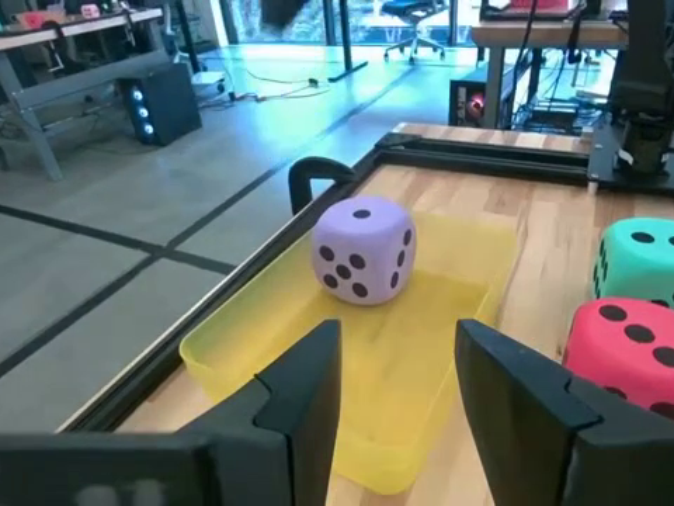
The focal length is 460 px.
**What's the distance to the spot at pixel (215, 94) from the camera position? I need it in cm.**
436.1 centimeters

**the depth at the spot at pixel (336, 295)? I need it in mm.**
451 millimeters

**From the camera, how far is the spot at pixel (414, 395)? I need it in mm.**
353 millimeters

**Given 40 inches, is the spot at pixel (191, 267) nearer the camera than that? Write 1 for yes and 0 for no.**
0

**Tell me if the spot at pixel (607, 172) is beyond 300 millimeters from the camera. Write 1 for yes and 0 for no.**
1

